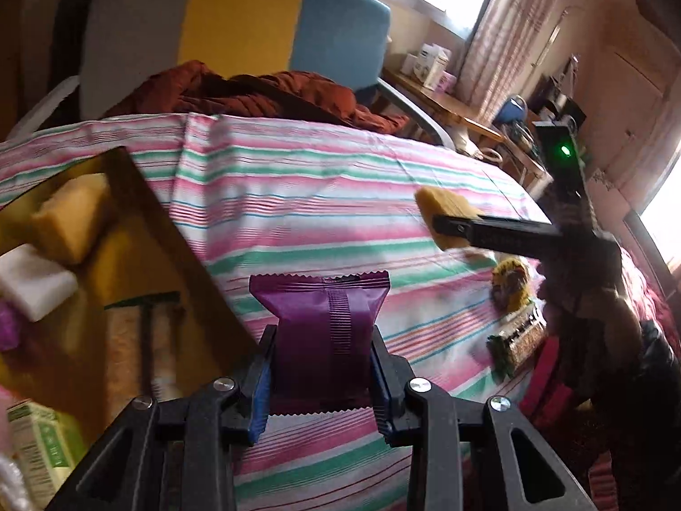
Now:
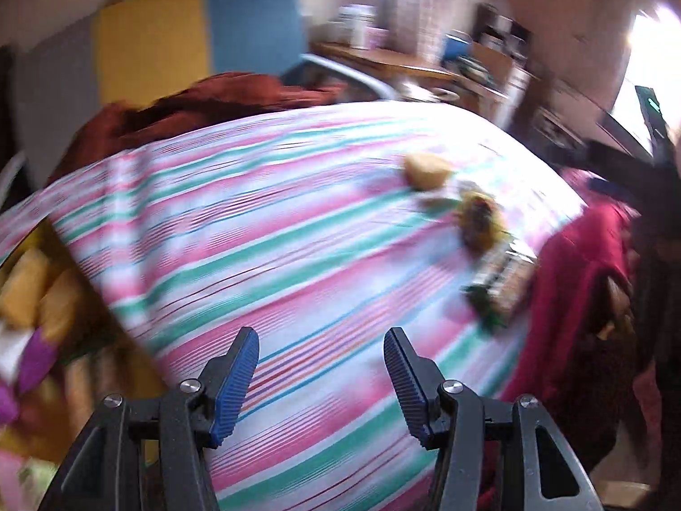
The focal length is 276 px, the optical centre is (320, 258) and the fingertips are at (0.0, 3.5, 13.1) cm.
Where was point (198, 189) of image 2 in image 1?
[277, 178]
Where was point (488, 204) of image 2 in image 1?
[522, 271]
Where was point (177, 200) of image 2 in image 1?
[255, 181]
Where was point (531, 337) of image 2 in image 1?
[530, 392]
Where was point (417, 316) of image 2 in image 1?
[449, 350]
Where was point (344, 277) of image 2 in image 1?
[396, 301]
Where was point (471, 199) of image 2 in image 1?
[508, 263]
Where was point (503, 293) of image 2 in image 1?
[517, 349]
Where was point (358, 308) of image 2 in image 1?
[405, 331]
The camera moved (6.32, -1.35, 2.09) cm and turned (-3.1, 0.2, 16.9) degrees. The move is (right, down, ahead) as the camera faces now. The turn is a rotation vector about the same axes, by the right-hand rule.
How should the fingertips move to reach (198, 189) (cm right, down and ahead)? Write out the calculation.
Same point in image 1: (277, 178)
Lens distortion: too large to triangulate
Depth ≈ 30.1 cm
Right of the camera ≈ -14.6 cm
Down from the camera ≈ -8.2 cm
Offset = (right, down, depth) - fingertips = (-14.6, -8.2, 30.1) - (0.0, 3.5, 13.1) = (-14.6, -11.7, 17.0) cm
Would the fingertips close on that exact spot? no
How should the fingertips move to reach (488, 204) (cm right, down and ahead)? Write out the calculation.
Same point in image 1: (522, 271)
Lens distortion: too large to triangulate
Depth ≈ 25.6 cm
Right of the camera ≈ 18.2 cm
Down from the camera ≈ -5.9 cm
Offset = (right, down, depth) - fingertips = (18.2, -5.9, 25.6) - (0.0, 3.5, 13.1) = (18.2, -9.4, 12.5) cm
Would the fingertips close on that exact spot? no
